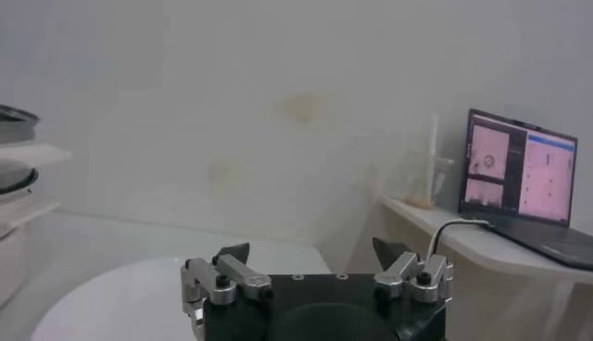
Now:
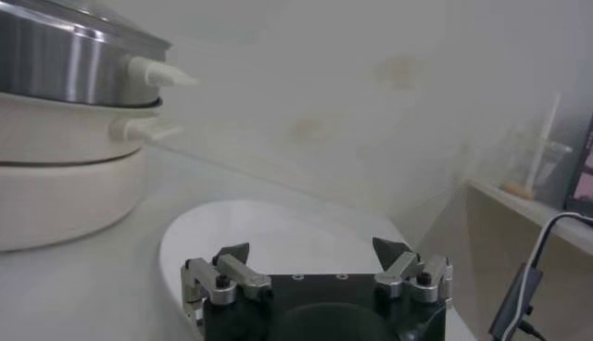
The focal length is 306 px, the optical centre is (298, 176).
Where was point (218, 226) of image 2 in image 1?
[115, 295]
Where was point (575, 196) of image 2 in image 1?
[466, 200]
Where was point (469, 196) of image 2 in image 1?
[383, 213]
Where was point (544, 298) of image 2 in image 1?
[464, 293]
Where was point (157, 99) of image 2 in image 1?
[31, 175]
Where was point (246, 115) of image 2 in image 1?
[155, 167]
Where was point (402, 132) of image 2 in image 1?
[311, 164]
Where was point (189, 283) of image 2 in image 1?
on the gripper
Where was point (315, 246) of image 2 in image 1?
hidden
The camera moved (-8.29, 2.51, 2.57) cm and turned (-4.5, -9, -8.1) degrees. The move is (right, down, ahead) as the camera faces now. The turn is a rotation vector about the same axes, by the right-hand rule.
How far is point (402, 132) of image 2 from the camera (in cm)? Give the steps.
Same point in image 1: (311, 164)
Lens distortion: small
With the camera's turn undone = (311, 164) rotated by (4.5, 9, 8.1) degrees = (363, 145)
Shift in x = 363 − 402 = -39 px
Pixels from centre = 363 − 298 = 65 px
Depth = (focal length × move right − pixels from centre × move ahead) / shift = (306 × (-8.29) − 65 × 2.57) / (-39) = (-2536.74 − 167.05) / (-39) = -2703.79 / (-39) = 69.3 cm
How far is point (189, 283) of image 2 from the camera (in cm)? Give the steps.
Same point in image 1: it moves with the camera, so can't triangulate
Depth by eye ≈ 17.5 cm
